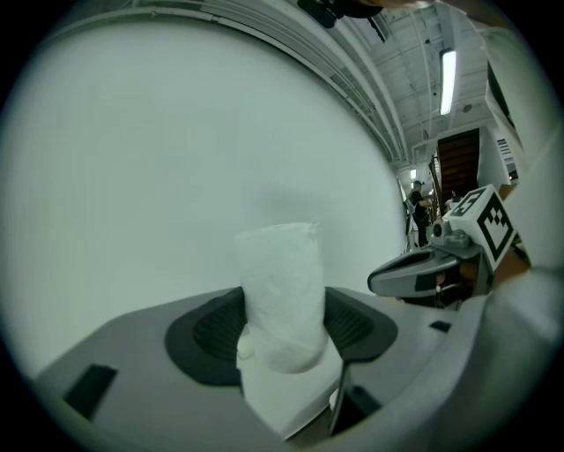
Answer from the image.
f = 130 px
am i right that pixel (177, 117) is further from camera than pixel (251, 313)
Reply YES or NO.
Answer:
YES
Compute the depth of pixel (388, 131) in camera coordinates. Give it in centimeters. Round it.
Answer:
145 cm
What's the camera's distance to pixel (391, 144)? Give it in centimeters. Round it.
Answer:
184 cm
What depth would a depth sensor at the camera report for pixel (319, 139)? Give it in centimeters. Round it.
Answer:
59 cm
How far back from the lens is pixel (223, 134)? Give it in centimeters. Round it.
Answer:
30 cm
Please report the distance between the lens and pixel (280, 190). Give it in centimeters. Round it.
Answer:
39 cm
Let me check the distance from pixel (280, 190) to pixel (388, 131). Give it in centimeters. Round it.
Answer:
233 cm
